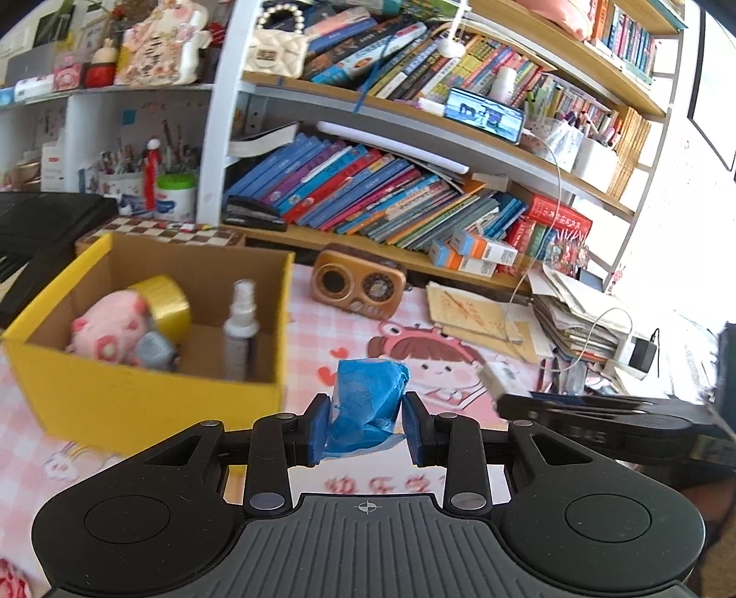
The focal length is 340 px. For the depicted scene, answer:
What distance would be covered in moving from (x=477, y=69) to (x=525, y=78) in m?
0.111

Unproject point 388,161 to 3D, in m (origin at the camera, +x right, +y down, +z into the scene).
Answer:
(0.038, -0.311, 0.634)

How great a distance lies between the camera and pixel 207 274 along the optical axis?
0.372 metres

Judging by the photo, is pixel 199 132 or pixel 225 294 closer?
pixel 225 294

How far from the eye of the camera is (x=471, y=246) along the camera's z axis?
2.237ft

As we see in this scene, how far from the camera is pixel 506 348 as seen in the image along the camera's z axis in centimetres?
56.3

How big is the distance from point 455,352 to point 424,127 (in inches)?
16.79

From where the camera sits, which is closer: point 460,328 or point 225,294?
point 225,294

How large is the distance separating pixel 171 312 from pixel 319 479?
0.223 metres

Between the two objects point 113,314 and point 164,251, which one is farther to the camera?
point 164,251

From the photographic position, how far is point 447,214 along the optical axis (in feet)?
2.300

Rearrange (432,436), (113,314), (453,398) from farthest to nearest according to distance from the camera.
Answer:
1. (453,398)
2. (113,314)
3. (432,436)

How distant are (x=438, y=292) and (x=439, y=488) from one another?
1.381ft

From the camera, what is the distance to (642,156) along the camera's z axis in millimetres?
603

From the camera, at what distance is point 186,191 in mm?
606

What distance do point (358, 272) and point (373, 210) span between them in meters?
0.243

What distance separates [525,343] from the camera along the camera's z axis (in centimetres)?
59.0

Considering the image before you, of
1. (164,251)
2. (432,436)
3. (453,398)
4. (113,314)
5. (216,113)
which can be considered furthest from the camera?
(216,113)

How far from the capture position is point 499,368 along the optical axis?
0.264 meters

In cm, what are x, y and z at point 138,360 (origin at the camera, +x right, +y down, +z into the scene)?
(-21.4, 3.9, 26.4)

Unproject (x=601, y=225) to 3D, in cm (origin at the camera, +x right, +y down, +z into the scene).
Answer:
(64.2, -25.7, 76.9)

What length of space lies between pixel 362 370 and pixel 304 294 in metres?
0.413

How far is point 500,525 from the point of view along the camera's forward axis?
5.3 centimetres
